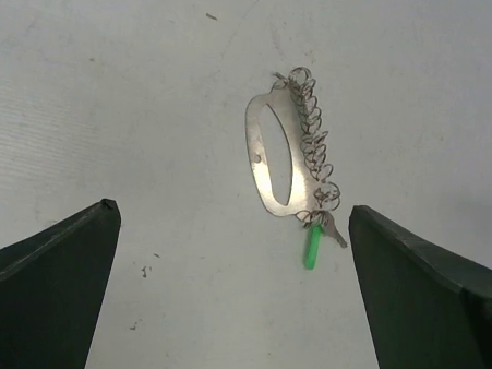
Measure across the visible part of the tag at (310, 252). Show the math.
Real size ≈ 4.6 cm
Endpoints: (308, 270), (315, 225)
Size in pixels = √((315 - 308)² + (270 - 225)²) = 46 px
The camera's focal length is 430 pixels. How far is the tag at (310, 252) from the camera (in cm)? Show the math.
Depth = focal length × real size / size in pixels = 430 × 4.6 / 46 = 43.0 cm
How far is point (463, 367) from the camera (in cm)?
7.1
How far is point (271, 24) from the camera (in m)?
0.441
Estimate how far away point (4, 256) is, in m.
0.096
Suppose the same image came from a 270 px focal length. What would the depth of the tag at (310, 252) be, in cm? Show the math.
Depth = focal length × real size / size in pixels = 270 × 4.6 / 46 = 27.0 cm
